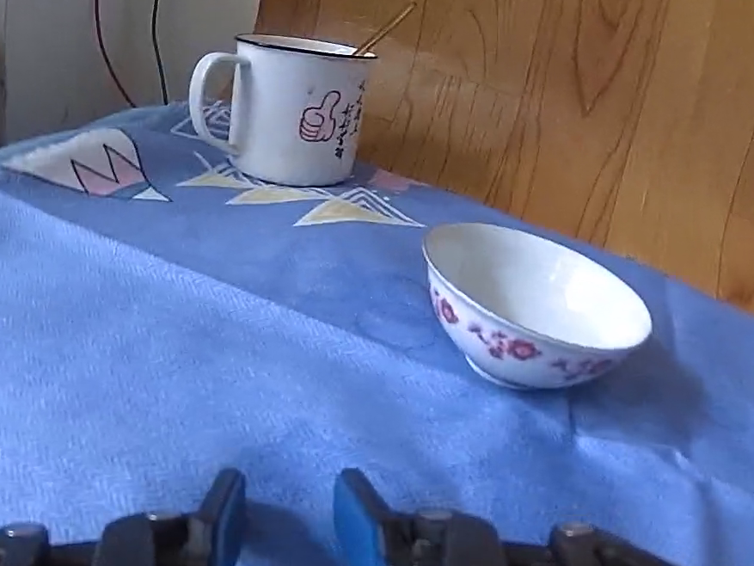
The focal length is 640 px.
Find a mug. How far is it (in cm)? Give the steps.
Pixel: (295, 92)
Endpoints: (189, 90), (359, 123)
Size in pixels = sqrt((359 - 189)^2 + (123 - 90)^2) = 173 px
Real size ≈ 10.3 cm
Depth = focal length * real size / size in pixels = 640 * 10.3 / 173 = 38.1 cm
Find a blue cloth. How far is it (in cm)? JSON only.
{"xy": [9, 345], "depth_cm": 20.4}
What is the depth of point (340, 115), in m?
0.365
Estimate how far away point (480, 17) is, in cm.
41.7
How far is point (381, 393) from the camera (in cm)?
21.1
